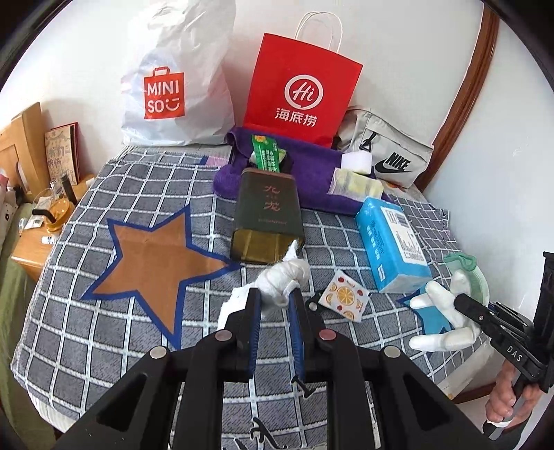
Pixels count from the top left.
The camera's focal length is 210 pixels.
### Measure how far pixel column 160, row 141 and pixel column 394, row 206 are from each other.
(A) 480 mm
(B) 266 mm
A

### Pixel column 394, row 206 is how far from the camera?
(A) 171 mm
(B) 344 mm
(C) 42 mm
(D) 85 mm
B

### From the camera's point of view, is pixel column 160, row 141 more than 700 mm away?
(A) Yes
(B) No
B

### What is the direct line distance between pixel column 312, row 78 and pixel column 410, row 150?
(A) 357 mm
(B) 771 mm
A

